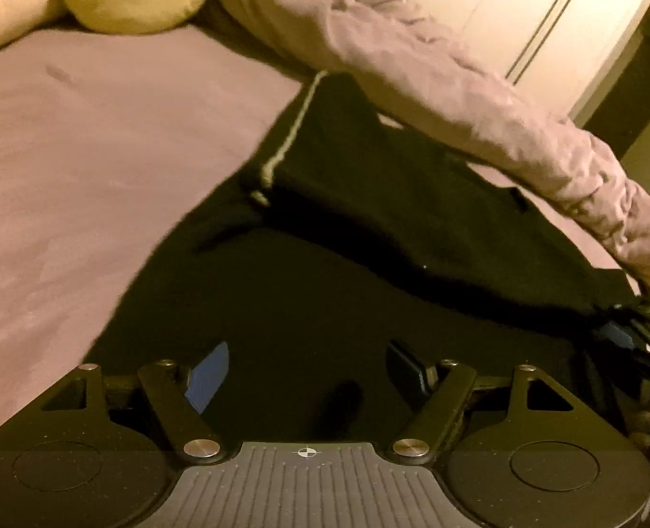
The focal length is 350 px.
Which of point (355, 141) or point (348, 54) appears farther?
point (348, 54)

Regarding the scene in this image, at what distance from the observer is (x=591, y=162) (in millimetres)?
538

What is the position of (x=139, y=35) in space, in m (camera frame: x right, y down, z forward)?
(-0.256, -0.322, 0.370)

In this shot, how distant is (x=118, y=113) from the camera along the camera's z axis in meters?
0.249

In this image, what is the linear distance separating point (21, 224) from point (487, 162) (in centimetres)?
60.2

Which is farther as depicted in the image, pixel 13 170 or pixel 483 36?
pixel 483 36

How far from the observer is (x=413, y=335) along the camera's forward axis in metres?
0.211

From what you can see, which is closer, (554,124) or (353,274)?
(353,274)

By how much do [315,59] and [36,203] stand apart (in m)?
0.397

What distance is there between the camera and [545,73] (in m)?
1.576

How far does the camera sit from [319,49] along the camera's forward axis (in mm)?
409

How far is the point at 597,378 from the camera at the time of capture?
26.4cm

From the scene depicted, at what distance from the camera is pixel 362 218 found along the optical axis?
0.749ft

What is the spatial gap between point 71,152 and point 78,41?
0.878 feet

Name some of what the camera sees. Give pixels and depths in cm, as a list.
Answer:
- black garment [352,231]: 23.1 cm
- rolled pink duvet [446,71]: 46.0 cm
- pink bed sheet [44,175]: 17.5 cm

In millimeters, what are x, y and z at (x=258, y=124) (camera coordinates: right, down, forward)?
(-64, -135, 321)

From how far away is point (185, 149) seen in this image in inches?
9.91

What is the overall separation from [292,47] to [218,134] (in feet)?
0.803
